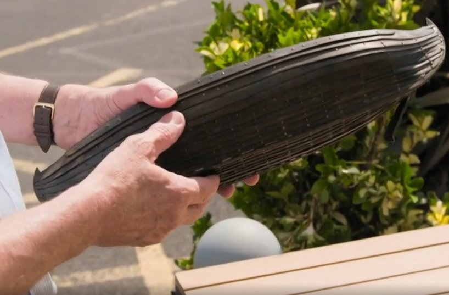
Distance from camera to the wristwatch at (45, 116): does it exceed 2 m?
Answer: No
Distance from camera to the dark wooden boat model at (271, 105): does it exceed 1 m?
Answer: No
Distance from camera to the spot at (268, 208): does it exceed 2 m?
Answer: No
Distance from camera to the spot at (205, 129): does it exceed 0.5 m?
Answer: Yes
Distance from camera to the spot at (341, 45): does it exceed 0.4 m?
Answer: Yes
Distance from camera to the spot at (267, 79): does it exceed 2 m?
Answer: No
